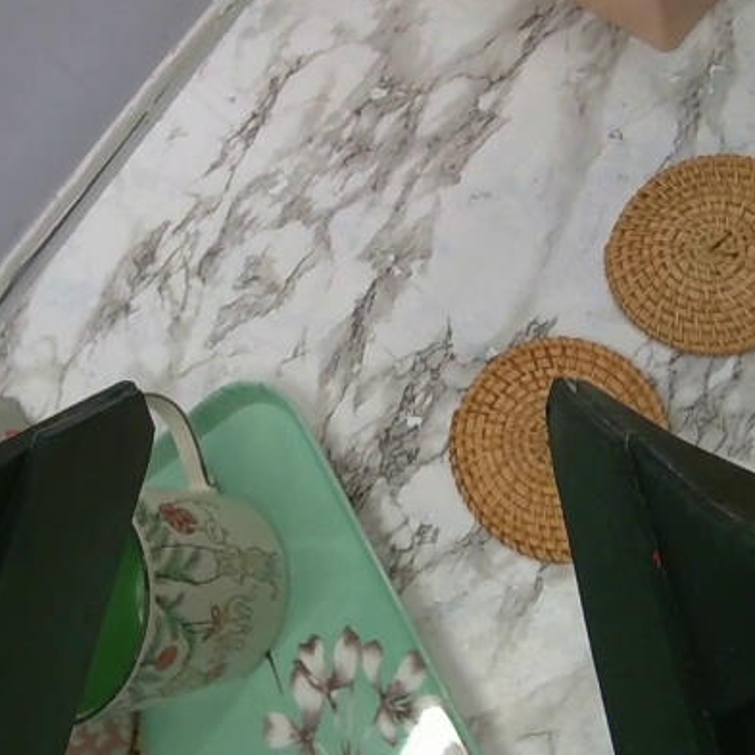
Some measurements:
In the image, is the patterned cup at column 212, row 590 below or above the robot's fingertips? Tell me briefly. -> In the image, the patterned cup at column 212, row 590 is below the robot's fingertips.
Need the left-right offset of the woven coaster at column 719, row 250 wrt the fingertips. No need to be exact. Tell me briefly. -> From here, 7 inches right.
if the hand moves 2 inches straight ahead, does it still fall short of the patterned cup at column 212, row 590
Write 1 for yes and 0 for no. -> 0
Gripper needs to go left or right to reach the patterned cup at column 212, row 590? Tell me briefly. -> Confirmed: left.
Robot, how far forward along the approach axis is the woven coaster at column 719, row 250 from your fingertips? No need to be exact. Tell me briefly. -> 6 inches from the fingertips.
